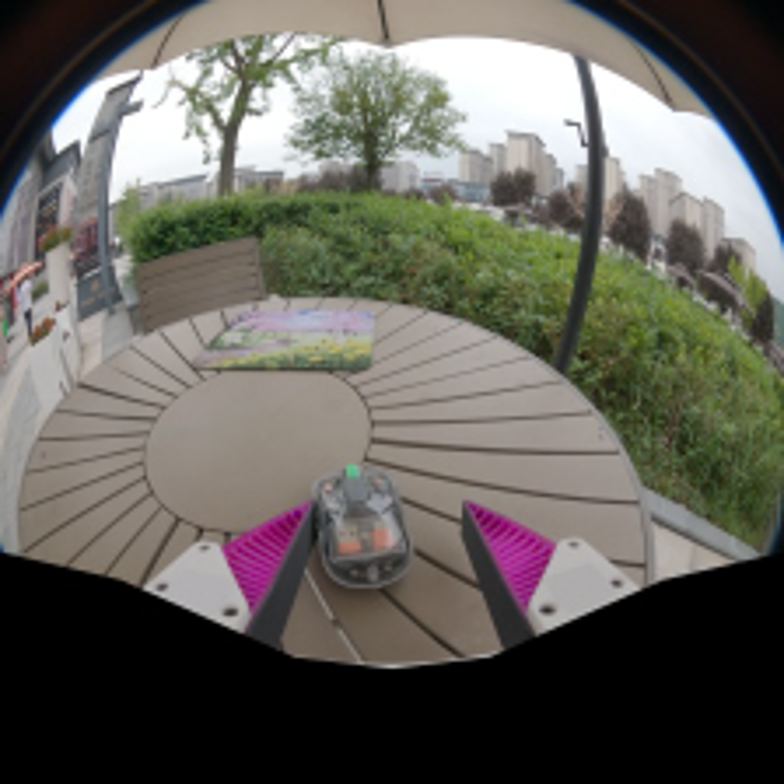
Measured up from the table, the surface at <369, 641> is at 0 millimetres.
